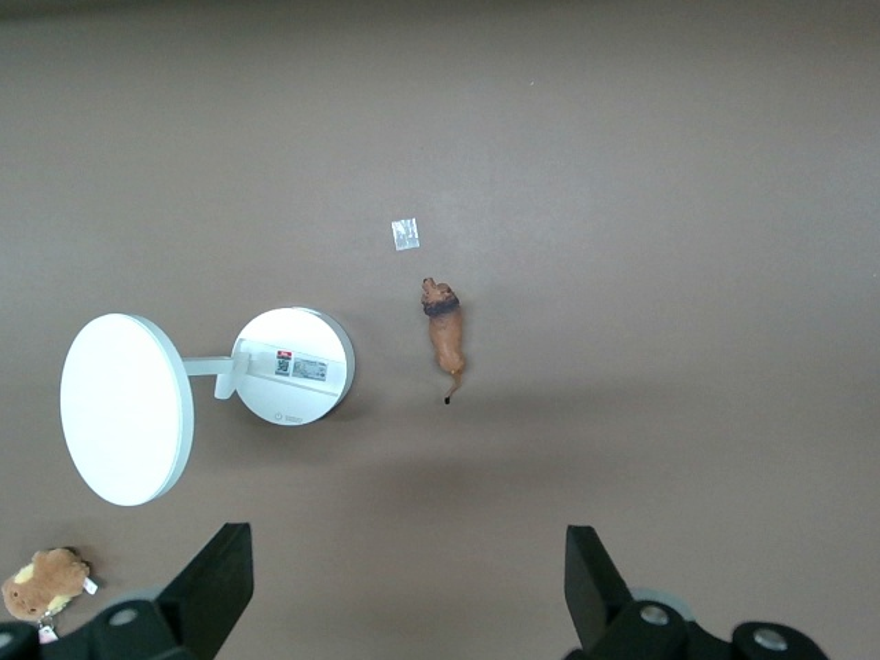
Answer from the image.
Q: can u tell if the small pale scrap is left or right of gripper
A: left
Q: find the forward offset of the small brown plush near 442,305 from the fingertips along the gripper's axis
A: 32.7 centimetres
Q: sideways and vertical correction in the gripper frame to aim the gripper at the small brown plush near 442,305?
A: right 0.8 centimetres; up 6.1 centimetres
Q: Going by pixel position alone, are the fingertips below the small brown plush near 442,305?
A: yes
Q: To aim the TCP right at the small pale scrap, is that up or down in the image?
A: up
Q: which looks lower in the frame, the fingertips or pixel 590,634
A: pixel 590,634
